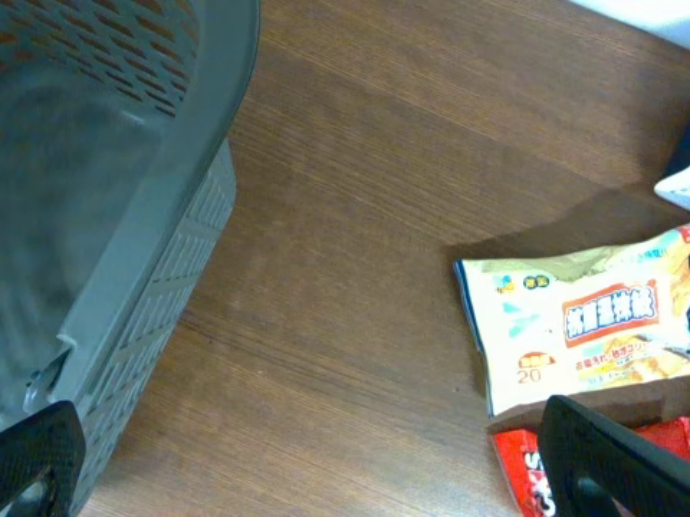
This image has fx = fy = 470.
Side of the grey perforated basket at x=46, y=106 the gripper is on (as seen in the image): right
direction to move the grey perforated basket at x=46, y=106 to reach the yellow snack packet, left or right: right
Considering only the image's vertical axis, the way the grey perforated basket at x=46, y=106 lies from the yellow snack packet is up.
